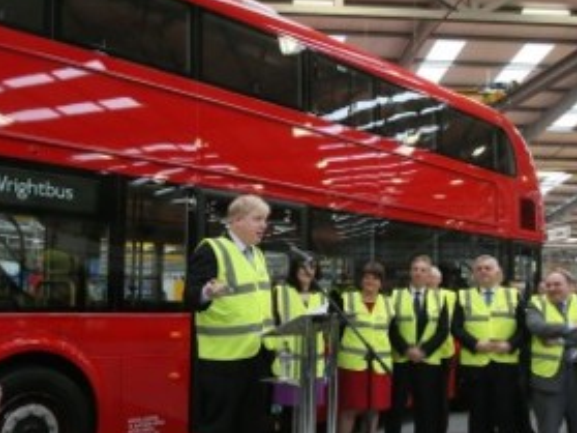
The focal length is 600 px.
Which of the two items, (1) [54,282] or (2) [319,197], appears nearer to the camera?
(1) [54,282]

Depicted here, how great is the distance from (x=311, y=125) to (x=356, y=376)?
81.4 inches

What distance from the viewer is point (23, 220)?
11.1ft

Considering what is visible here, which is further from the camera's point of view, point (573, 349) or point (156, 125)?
point (573, 349)

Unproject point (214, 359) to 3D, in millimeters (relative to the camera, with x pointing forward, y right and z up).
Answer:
(2837, -368, -689)

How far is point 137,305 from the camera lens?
3.87 metres

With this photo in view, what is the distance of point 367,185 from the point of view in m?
5.66

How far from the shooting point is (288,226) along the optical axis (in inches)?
192

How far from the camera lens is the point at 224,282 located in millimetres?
2732

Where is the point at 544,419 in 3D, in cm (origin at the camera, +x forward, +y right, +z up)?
(478, 188, -154)

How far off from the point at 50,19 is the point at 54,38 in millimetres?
118

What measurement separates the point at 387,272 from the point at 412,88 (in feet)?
6.19

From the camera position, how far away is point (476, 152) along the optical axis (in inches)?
285

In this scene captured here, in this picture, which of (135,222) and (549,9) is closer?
(135,222)

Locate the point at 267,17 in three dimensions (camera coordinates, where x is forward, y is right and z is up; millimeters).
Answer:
(4986, -205, 1555)

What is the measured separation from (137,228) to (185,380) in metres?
1.12

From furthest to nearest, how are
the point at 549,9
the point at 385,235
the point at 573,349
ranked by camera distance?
the point at 549,9 > the point at 385,235 > the point at 573,349

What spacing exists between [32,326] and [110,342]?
0.54 m

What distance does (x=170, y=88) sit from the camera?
4182 millimetres

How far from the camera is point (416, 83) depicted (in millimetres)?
6440

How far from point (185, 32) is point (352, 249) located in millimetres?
2338

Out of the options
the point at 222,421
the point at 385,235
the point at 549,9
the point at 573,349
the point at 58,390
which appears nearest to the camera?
the point at 222,421

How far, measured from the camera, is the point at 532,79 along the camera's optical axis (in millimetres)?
12893
